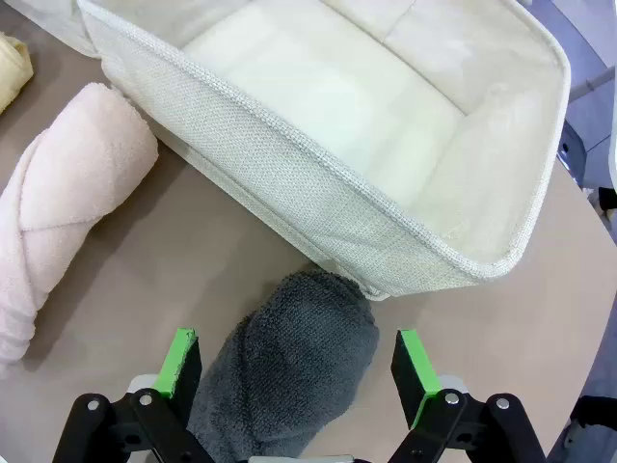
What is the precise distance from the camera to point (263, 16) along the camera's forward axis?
26.2 cm

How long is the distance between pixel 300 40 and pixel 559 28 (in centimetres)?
196.7

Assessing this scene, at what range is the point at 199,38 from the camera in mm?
249

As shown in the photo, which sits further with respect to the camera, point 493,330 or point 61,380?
point 493,330

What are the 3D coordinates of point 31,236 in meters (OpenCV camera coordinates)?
(-0.155, -0.001, 0.152)

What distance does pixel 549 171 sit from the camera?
0.149 metres

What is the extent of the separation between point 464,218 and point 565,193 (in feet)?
0.763

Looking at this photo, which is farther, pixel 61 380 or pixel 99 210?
pixel 61 380

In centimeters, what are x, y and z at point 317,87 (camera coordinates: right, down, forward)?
(0.7, -12.2, 26.4)

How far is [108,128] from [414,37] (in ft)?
0.858

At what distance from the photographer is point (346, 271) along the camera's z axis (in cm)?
21.6

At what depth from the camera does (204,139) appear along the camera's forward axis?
175 millimetres

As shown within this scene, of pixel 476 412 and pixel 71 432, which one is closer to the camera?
pixel 71 432

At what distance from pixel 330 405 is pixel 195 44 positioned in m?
0.280

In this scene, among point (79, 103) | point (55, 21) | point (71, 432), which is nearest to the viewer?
point (71, 432)

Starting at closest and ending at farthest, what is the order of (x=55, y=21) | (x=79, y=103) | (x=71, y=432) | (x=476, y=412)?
(x=71, y=432)
(x=476, y=412)
(x=79, y=103)
(x=55, y=21)

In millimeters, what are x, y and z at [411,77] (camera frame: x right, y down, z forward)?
(91, -144, 282)

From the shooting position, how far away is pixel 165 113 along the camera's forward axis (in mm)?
176

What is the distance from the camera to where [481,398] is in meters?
0.266

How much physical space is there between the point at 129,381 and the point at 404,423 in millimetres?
214

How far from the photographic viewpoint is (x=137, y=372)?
21.7 centimetres

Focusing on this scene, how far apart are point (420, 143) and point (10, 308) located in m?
0.323

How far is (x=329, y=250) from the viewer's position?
20.0 centimetres
